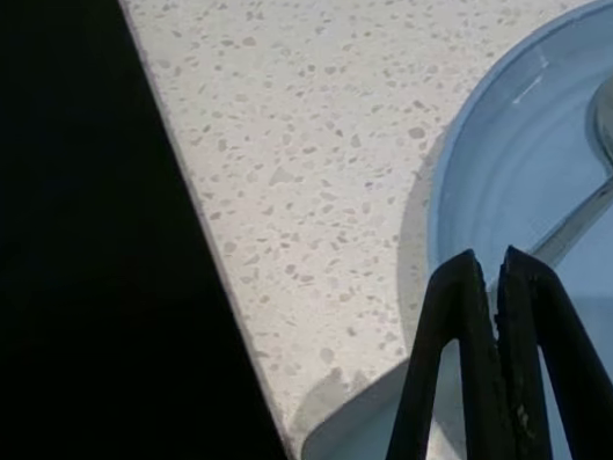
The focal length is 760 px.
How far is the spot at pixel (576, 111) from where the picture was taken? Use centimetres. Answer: 21.8cm
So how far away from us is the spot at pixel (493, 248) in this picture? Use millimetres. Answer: 203mm
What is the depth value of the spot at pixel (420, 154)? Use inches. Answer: 8.9in
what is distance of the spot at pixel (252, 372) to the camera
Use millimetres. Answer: 192mm
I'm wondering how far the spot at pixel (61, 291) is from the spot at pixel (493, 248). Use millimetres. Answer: 114mm
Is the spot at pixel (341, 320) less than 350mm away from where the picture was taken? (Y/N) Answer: Y
